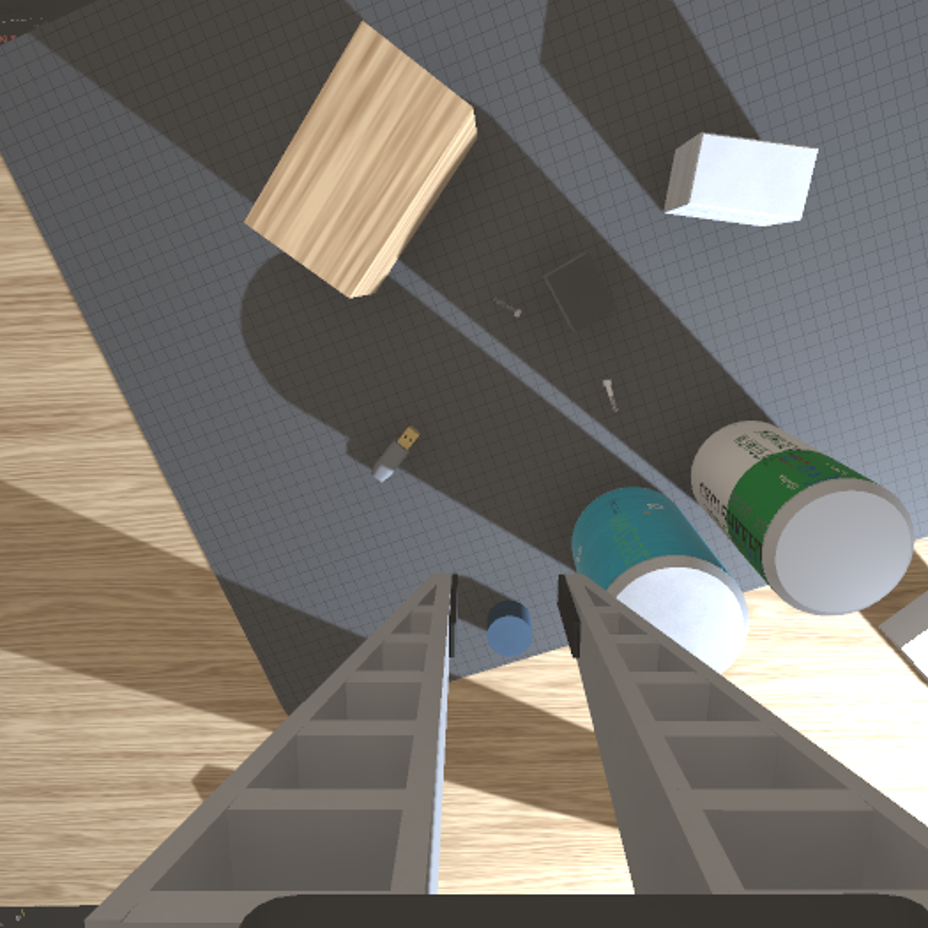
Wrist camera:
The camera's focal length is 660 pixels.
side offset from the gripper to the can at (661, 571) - Right by 80 mm
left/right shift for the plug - Left by 55 mm
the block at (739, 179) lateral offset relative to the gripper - Right by 121 mm
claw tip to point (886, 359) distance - 333 mm
